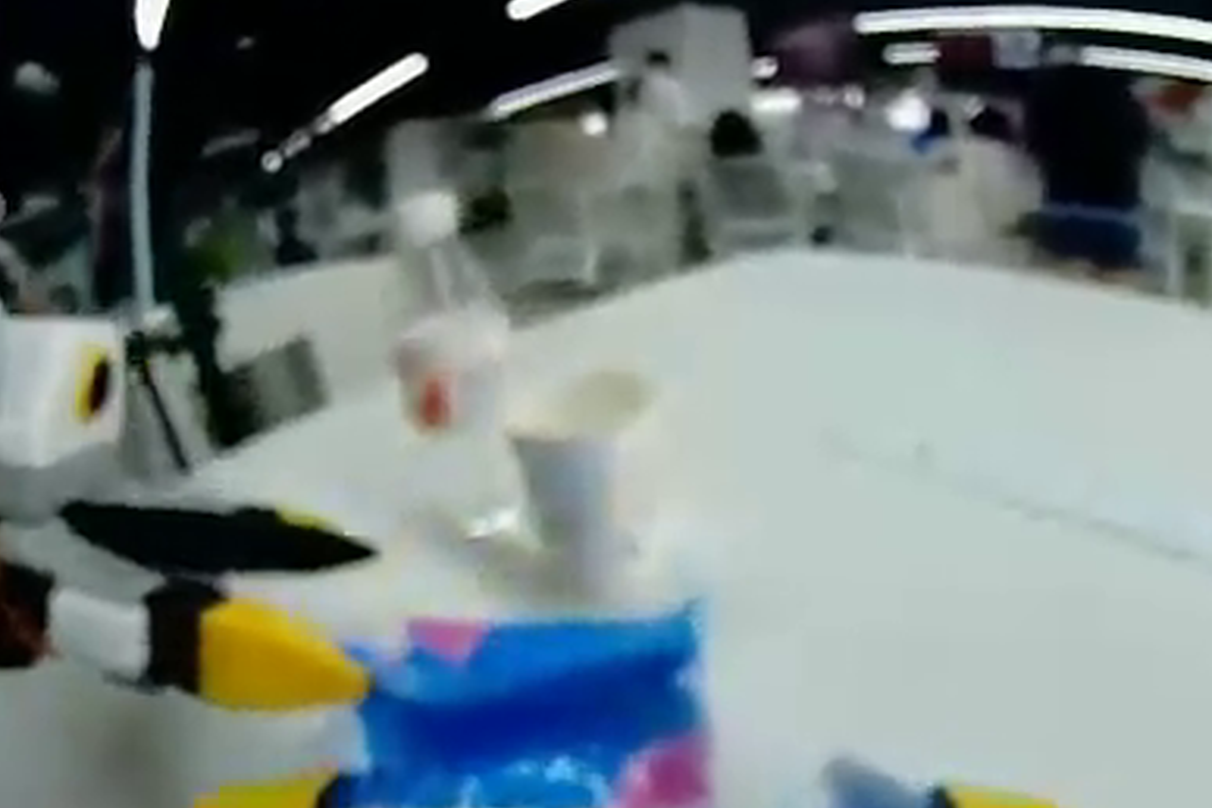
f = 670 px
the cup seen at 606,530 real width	2 inches.
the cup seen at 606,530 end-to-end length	4 inches.
